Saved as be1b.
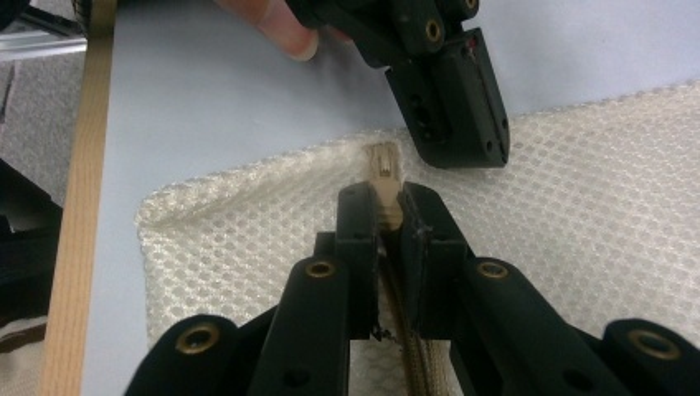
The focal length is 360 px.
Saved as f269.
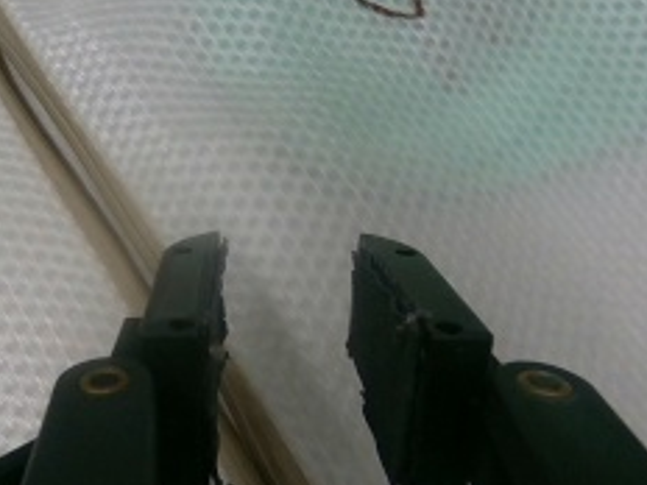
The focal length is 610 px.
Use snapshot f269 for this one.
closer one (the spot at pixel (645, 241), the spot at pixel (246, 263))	The spot at pixel (246, 263).
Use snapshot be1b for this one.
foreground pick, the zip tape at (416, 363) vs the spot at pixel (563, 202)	The zip tape at (416, 363).
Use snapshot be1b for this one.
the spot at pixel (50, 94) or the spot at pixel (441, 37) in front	The spot at pixel (441, 37).
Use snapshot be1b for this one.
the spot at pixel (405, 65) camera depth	3.6in.
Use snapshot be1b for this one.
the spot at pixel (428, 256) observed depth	2.8in.
